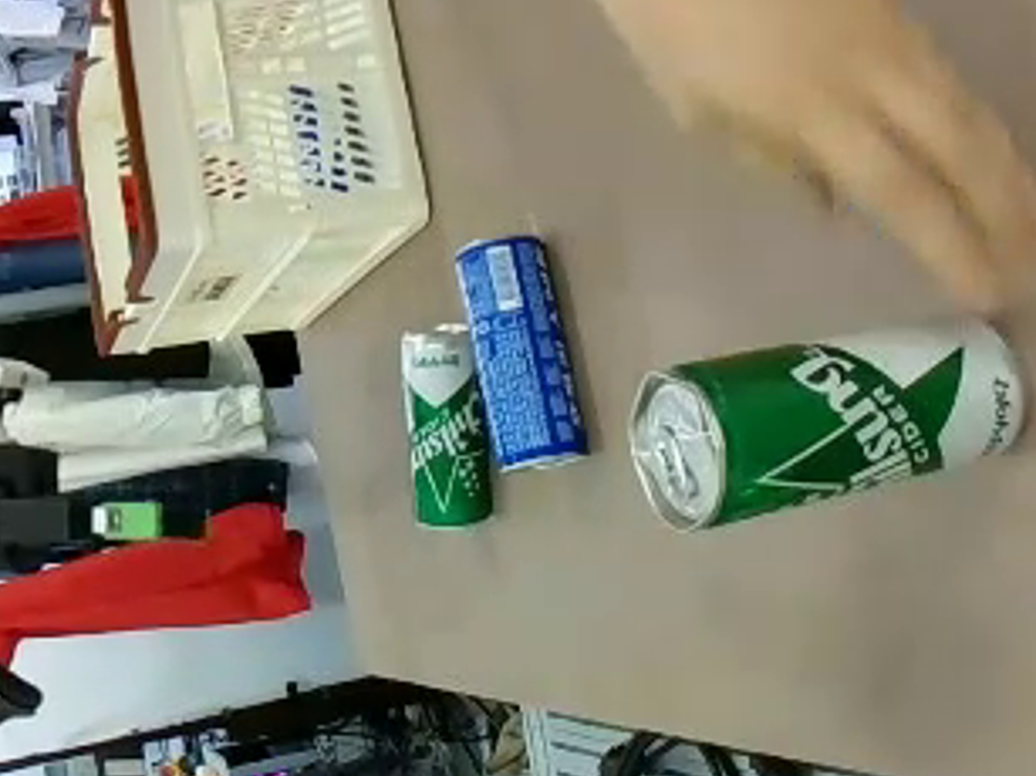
the blue can at (x=524, y=366) broader than 30 mm
Return JSON.
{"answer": true}

Which lies at a shorter distance from the camera: the blue can at (x=524, y=366) or the basket at (x=254, y=113)? Return JSON.
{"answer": "blue can"}

Estimate the actual length of the blue can at (x=524, y=366). Report lengths in millimeters. Return JSON.
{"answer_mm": 128}

